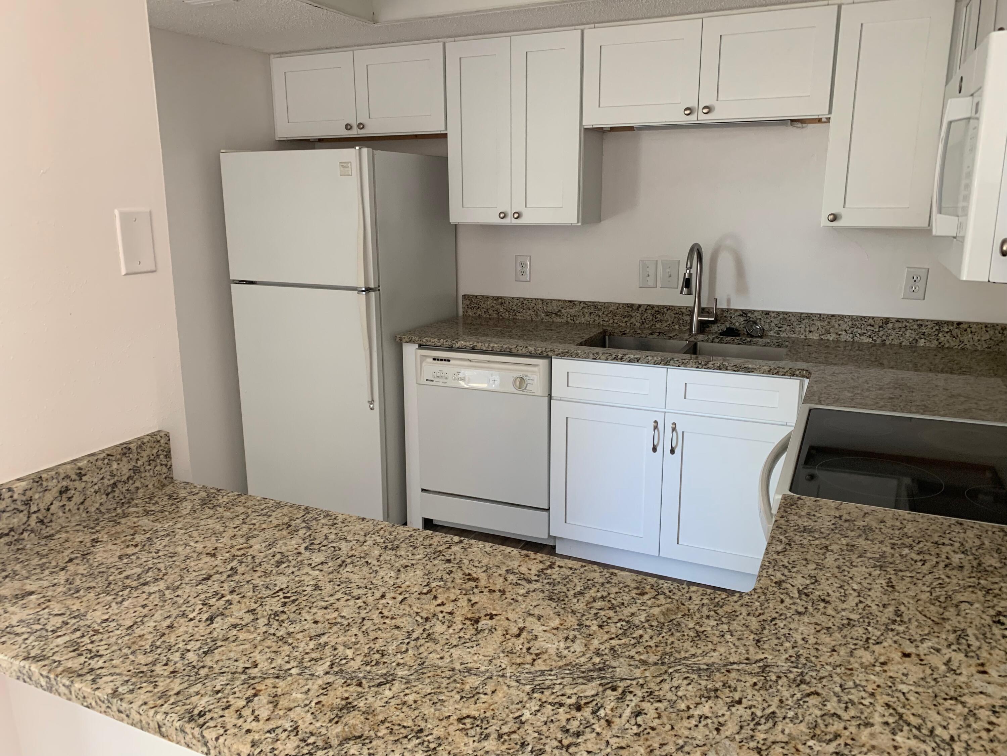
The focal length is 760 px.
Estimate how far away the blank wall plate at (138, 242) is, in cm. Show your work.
Opposite edges: (132, 209), (138, 273)
Real size ≈ 12.6 cm
Size in pixels = sqrt((138 - 132)^2 + (273 - 209)^2) = 64 px
Depth = focal length * real size / size in pixels = 760 * 12.6 / 64 = 149.6 cm
